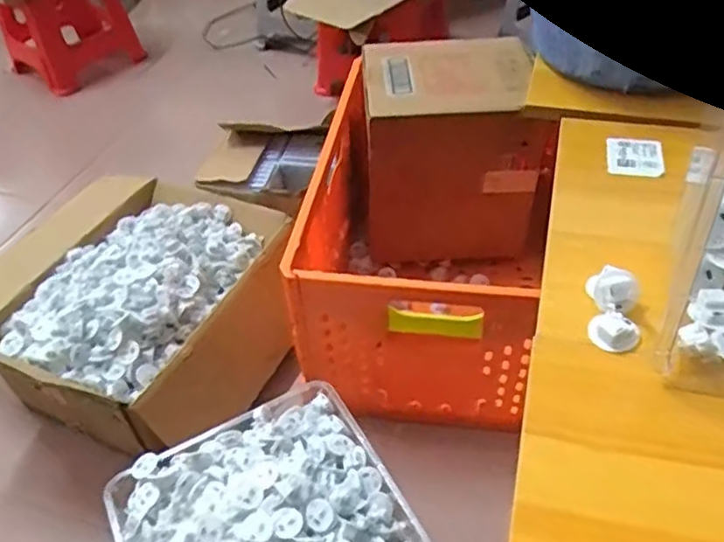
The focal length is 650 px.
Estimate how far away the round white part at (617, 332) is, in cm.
44.9
